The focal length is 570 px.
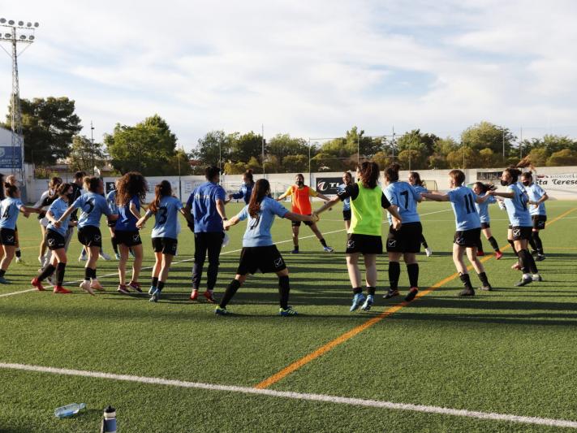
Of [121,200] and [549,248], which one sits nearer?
[121,200]

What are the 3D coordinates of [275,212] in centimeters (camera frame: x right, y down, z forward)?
(-15, -5, 655)

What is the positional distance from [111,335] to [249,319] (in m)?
1.56

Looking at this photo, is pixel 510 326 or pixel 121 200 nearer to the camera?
pixel 510 326

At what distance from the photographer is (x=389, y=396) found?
421 cm

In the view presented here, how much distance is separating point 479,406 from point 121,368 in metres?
2.98

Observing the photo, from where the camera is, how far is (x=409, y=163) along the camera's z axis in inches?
1996

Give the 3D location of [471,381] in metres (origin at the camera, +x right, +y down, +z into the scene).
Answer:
(1.45, 1.30, 4.48)

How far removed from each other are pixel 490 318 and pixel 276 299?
2863 mm

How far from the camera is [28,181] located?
6036 centimetres

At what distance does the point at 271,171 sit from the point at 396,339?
50.3 metres

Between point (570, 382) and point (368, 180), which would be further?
point (368, 180)

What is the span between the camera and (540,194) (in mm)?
11511

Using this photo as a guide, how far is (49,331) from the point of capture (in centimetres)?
636

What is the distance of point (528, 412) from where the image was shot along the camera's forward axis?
151 inches

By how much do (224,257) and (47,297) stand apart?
16.2ft

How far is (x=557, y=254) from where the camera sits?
1250 centimetres

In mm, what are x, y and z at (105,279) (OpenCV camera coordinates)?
(-3261, 1111, 10172)

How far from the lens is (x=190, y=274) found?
1041 cm

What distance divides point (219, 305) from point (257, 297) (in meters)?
1.09

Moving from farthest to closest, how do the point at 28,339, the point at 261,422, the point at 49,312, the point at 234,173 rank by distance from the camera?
1. the point at 234,173
2. the point at 49,312
3. the point at 28,339
4. the point at 261,422

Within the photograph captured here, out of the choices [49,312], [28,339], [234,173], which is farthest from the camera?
[234,173]

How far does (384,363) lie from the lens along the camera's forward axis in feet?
16.3
